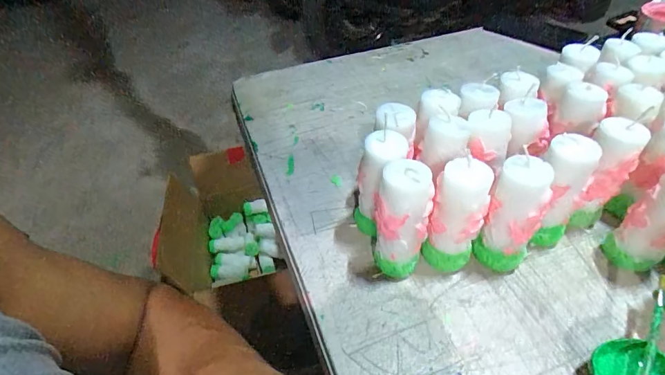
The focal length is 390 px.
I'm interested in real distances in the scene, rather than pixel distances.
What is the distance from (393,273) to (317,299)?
71 mm

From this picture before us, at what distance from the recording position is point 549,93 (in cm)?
40.3

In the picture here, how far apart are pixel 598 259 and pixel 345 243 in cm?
23.3

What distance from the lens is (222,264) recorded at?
1.259m

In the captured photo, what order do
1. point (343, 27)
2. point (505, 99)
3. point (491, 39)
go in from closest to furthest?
point (505, 99)
point (343, 27)
point (491, 39)

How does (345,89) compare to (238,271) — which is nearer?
(345,89)

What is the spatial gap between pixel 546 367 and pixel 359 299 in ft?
0.488

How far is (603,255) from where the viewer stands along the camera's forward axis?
356mm

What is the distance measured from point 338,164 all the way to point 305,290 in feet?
0.567

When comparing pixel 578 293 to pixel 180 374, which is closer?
pixel 180 374

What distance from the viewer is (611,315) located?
318mm

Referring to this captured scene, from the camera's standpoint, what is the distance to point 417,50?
0.697 metres

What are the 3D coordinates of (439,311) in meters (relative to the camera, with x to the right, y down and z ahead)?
(0.091, 0.105, 0.327)

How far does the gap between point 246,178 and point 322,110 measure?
31.87 inches

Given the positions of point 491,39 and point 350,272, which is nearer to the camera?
point 350,272

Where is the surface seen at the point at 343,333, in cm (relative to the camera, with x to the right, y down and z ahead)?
(0.9, 12.0, 31.8)

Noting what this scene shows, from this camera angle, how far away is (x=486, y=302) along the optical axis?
1.082ft

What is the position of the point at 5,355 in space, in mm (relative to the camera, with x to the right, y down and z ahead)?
(-167, 86, 197)

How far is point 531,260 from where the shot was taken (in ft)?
1.168

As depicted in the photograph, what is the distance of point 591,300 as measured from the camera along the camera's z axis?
0.327 metres

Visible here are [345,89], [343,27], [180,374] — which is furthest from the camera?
[345,89]

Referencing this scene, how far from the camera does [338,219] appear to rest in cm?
40.5

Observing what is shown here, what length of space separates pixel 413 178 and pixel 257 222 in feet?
3.612
